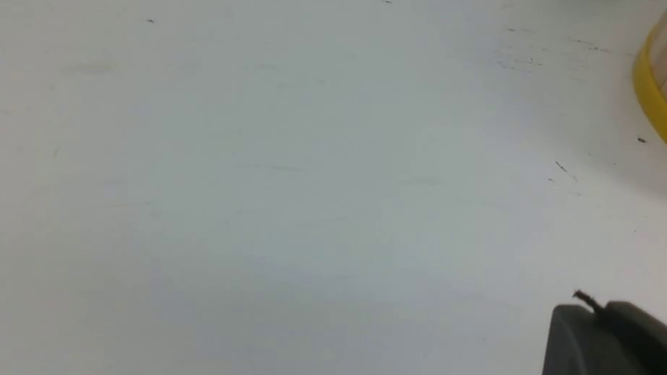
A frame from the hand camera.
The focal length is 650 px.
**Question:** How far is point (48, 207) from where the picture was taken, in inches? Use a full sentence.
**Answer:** Looking through the camera, point (48, 207) is about 9.7 inches away.

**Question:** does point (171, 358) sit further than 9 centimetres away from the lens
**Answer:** Yes.

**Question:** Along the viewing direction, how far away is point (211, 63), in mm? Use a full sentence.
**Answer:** Measured from the camera, point (211, 63) is 326 millimetres away.

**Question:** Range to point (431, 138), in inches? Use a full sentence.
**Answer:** Point (431, 138) lies at roughly 12.5 inches from the camera.

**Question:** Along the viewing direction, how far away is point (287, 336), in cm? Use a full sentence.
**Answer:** The z-distance from the camera to point (287, 336) is 22.7 centimetres.

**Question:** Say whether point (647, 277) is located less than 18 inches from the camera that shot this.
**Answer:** Yes.

